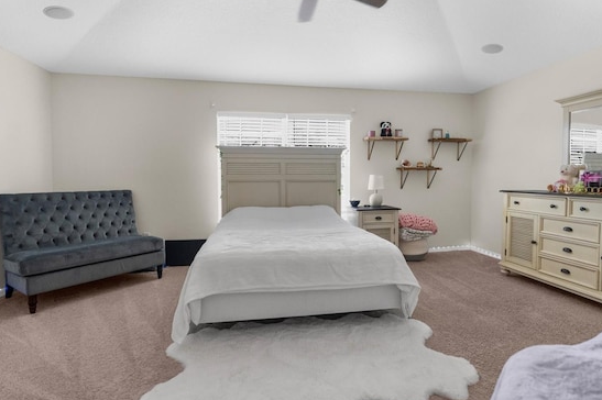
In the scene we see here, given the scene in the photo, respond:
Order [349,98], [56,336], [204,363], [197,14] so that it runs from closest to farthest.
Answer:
[204,363] → [56,336] → [197,14] → [349,98]

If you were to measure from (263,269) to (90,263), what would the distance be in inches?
81.9

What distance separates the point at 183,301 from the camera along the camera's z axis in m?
2.37

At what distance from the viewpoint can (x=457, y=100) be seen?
528 centimetres

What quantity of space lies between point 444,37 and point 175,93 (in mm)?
3507

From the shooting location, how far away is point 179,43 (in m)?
3.72

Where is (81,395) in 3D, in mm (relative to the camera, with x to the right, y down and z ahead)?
(-1199, 1068, 1912)

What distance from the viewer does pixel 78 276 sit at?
11.0 feet

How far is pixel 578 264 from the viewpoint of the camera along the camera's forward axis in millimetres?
3123

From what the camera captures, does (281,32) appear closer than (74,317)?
No

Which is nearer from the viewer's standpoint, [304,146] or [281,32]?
[281,32]

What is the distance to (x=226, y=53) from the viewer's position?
3.93 m

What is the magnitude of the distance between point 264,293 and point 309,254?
1.44 ft

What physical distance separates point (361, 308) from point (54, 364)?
209 cm

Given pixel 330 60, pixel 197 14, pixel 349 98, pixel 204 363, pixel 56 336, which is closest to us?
pixel 204 363

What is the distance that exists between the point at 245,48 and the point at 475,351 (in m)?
3.67

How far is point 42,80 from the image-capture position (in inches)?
165

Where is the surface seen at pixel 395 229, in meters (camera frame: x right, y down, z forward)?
(1.32, 0.40, 4.64)

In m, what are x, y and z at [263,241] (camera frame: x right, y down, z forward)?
(-0.32, 0.35, 2.93)

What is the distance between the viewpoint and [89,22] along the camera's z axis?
329 cm

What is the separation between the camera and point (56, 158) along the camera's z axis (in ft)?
14.6

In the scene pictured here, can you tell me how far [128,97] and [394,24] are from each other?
11.5ft

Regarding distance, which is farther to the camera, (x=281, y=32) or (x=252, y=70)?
(x=252, y=70)
